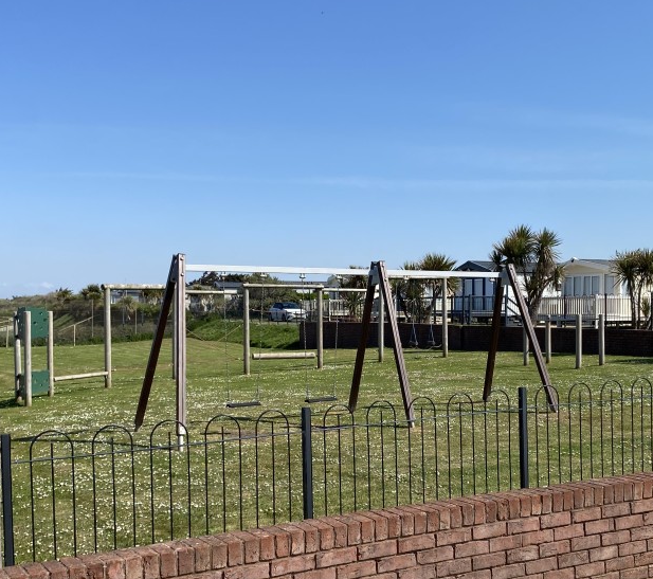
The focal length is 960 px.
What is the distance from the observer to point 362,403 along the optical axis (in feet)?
50.4

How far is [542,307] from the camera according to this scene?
35236 mm

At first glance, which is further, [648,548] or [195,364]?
[195,364]

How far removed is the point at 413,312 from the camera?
34.3 meters

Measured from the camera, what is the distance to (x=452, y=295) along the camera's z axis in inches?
1154

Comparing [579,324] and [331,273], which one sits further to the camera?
[579,324]

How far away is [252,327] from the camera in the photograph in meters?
39.3

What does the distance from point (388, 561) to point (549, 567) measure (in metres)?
1.26

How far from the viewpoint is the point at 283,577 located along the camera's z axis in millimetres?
5320

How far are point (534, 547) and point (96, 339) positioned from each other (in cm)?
4001

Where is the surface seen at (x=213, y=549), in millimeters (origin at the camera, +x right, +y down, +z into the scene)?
(-604, 1389, 5124)

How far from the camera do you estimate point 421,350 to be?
2952 centimetres

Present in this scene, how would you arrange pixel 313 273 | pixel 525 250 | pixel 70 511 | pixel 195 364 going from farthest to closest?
pixel 525 250, pixel 195 364, pixel 313 273, pixel 70 511

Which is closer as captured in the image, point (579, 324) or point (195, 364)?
point (579, 324)

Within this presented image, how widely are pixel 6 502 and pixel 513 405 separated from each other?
1073cm

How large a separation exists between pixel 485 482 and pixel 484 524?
1743mm

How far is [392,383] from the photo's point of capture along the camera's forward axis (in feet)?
61.9

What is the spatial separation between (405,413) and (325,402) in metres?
3.35

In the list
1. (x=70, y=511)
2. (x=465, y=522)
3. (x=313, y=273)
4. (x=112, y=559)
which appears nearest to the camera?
(x=112, y=559)

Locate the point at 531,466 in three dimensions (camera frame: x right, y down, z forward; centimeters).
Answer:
(197, 169, 905)

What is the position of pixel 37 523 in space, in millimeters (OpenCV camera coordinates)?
(-2265, 1841, 7655)

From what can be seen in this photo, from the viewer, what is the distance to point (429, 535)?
228 inches

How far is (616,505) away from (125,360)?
25408mm
